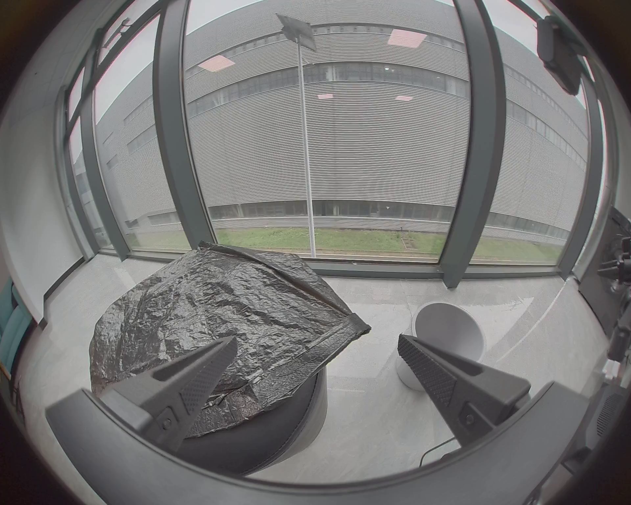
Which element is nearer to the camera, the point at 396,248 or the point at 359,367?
the point at 359,367

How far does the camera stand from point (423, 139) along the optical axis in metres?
0.564

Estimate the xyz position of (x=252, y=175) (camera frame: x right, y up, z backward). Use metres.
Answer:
(-0.314, 0.381, -0.753)

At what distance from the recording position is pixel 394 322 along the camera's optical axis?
64.9 centimetres

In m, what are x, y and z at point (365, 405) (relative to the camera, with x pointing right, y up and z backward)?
(0.152, -0.472, -0.404)

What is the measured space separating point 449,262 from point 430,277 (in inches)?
5.22

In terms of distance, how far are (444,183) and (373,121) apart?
0.432 meters

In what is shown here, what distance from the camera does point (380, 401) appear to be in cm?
40.6

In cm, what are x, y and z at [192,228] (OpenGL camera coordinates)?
(-69.7, 13.9, -81.7)

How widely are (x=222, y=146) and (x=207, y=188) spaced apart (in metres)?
0.260

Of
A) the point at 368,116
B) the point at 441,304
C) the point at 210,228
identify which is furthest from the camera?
the point at 210,228

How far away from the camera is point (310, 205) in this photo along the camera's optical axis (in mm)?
806

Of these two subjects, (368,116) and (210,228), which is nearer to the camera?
(368,116)

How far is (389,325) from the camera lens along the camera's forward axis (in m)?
0.641

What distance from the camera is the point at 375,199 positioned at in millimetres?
747

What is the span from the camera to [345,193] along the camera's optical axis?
753 mm

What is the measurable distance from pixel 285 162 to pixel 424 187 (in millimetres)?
649

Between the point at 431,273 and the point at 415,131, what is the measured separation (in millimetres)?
702

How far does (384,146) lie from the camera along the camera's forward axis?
24.18 inches

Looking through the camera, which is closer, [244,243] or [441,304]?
[441,304]

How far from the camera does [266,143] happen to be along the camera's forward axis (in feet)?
2.184

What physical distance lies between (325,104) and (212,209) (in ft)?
2.639

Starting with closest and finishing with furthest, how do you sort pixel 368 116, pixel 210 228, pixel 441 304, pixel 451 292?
pixel 441 304
pixel 368 116
pixel 451 292
pixel 210 228
